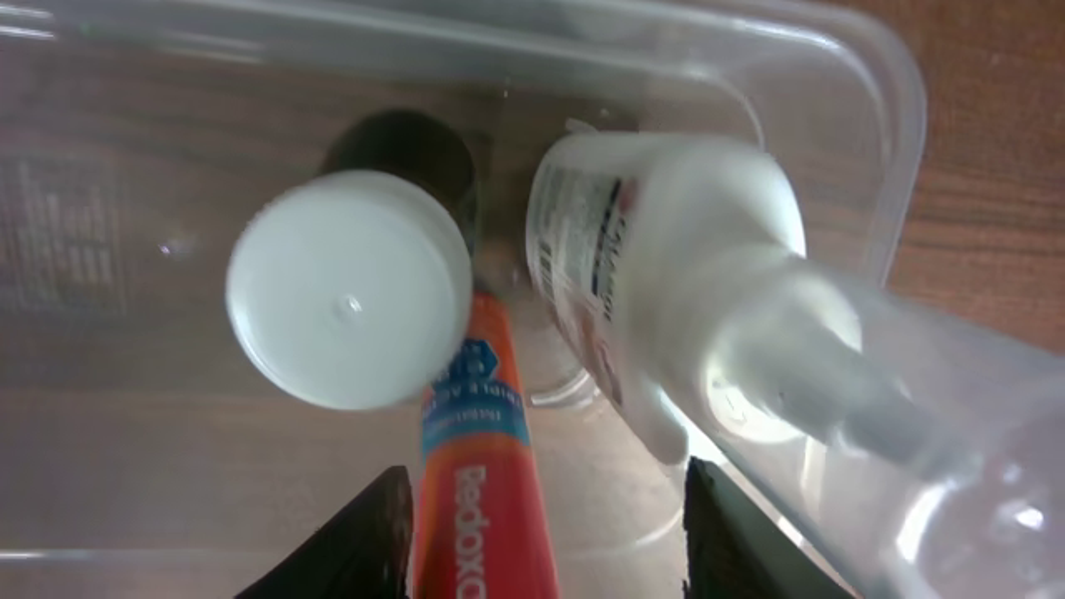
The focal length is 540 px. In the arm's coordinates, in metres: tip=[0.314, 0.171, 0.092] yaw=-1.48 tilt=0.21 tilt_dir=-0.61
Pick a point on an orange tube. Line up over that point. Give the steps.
Orange tube: at (485, 475)
Going straight down, the gripper lands at: (526, 495)
Offset right in the picture ≈ -0.007 m
Offset up in the picture ≈ 0.003 m
Picture right, in the arm's axes = (cos(yaw), sin(yaw)) = (cos(-1.48), sin(-1.48)) = (0.091, -0.996)
Picture up, in the arm's axes = (-sin(yaw), cos(yaw)) = (0.996, 0.091)
Move = offset right × picture right + offset up × picture up = -0.007 × (0.091, -0.996) + 0.003 × (0.996, 0.091) = (0.002, 0.007) m
Target = tip + move = (0.314, 0.171) + (0.002, 0.007) = (0.316, 0.178) m
Distance to move = √(0.002² + 0.007²) = 0.007 m
Lined up before the move (within 0.02 m)? 0.007 < 0.02, so yes
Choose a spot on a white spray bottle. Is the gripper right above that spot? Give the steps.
White spray bottle: at (699, 283)
Going straight down, the gripper lands at: (526, 495)
Offset right in the picture ≈ 0.025 m
Offset up in the picture ≈ 0.040 m
Picture right, in the arm's axes = (cos(yaw), sin(yaw)) = (cos(-1.48), sin(-1.48)) = (0.091, -0.996)
Picture up, in the arm's axes = (-sin(yaw), cos(yaw)) = (0.996, 0.091)
Move = offset right × picture right + offset up × picture up = 0.025 × (0.091, -0.996) + 0.040 × (0.996, 0.091) = (0.042, -0.021) m
Target = tip + move = (0.314, 0.171) + (0.042, -0.021) = (0.356, 0.150) m
Distance to move = √(0.042² + (-0.021)²) = 0.047 m
Lined up (within 0.02 m)? 0.047 ≥ 0.02, so no
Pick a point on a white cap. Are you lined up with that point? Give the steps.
White cap: at (351, 308)
Going straight down, the gripper lands at: (526, 495)
Offset right in the picture ≈ -0.024 m
Offset up in the picture ≈ 0.039 m
Picture right, in the arm's axes = (cos(yaw), sin(yaw)) = (cos(-1.48), sin(-1.48)) = (0.091, -0.996)
Picture up, in the arm's axes = (-sin(yaw), cos(yaw)) = (0.996, 0.091)
Move = offset right × picture right + offset up × picture up = -0.024 × (0.091, -0.996) + 0.039 × (0.996, 0.091) = (0.037, 0.027) m
Target = tip + move = (0.314, 0.171) + (0.037, 0.027) = (0.351, 0.198) m
Distance to move = √(0.037² + 0.027²) = 0.046 m
Lined up (within 0.02 m)? 0.046 ≥ 0.02, so no
